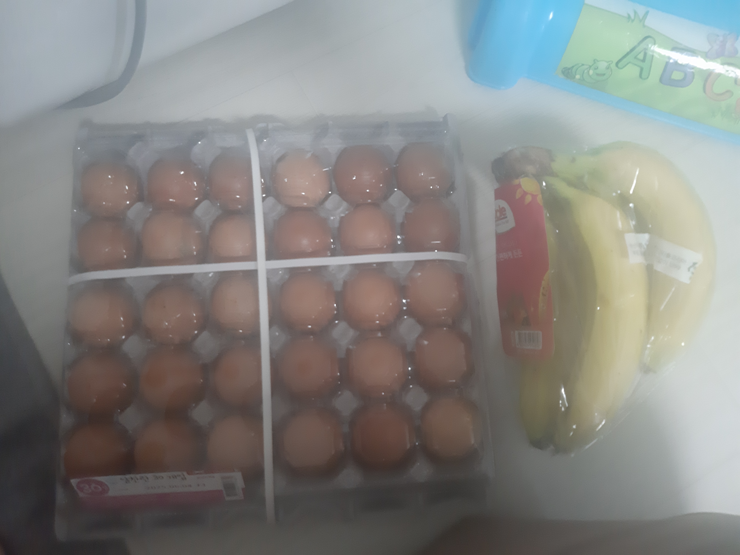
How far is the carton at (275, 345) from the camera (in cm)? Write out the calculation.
Endpoints: (67, 328), (479, 328)
Real size ≈ 29.8 cm
Size in pixels = 479 - 67 = 412 px
Focal length ≈ 580 px
Distance = focal length · real size / size in pixels = 580 · 29.8 / 412 = 42.0 cm
